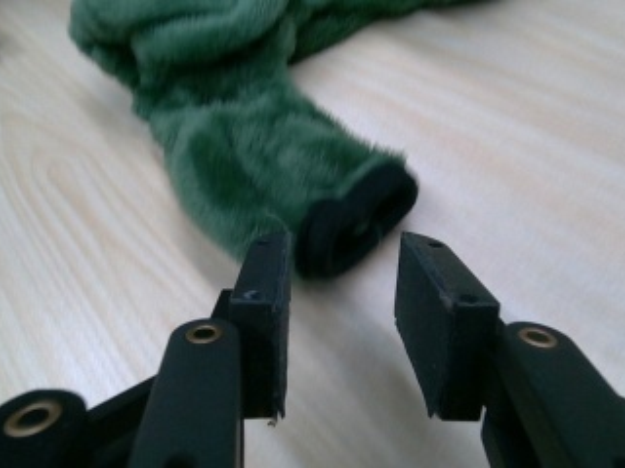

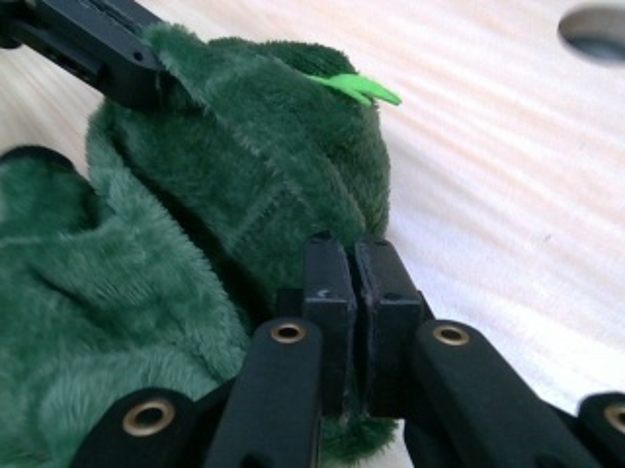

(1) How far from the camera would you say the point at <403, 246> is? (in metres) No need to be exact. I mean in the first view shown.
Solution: 0.09 meters.
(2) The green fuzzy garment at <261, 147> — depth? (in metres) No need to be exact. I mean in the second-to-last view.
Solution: 0.15 meters.
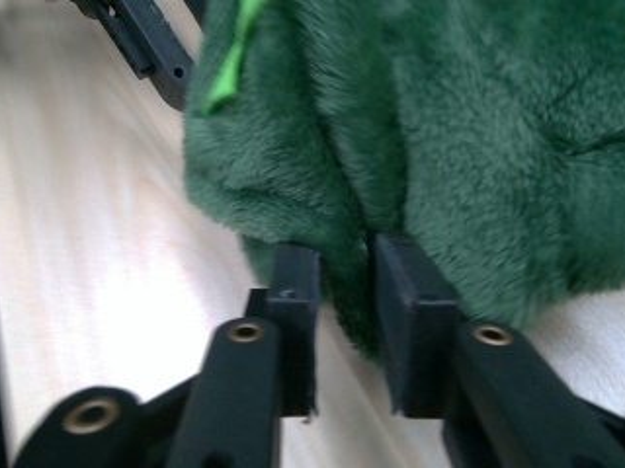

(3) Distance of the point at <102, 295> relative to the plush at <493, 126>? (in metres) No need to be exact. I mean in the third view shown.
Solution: 0.14 meters.
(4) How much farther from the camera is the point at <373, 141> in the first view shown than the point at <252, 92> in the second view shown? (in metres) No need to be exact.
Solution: 0.07 meters.
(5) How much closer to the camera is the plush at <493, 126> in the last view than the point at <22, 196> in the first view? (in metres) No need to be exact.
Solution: 0.07 meters.
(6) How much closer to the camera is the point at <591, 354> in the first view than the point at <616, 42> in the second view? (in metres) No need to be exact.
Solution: 0.11 meters.
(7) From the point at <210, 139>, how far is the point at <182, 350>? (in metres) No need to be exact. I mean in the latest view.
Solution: 0.07 meters.
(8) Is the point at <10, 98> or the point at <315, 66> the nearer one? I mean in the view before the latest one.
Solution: The point at <315, 66>.
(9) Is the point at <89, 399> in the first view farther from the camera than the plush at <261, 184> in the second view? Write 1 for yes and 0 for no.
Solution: 1
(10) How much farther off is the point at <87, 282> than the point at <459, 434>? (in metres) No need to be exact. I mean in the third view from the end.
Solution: 0.04 meters.
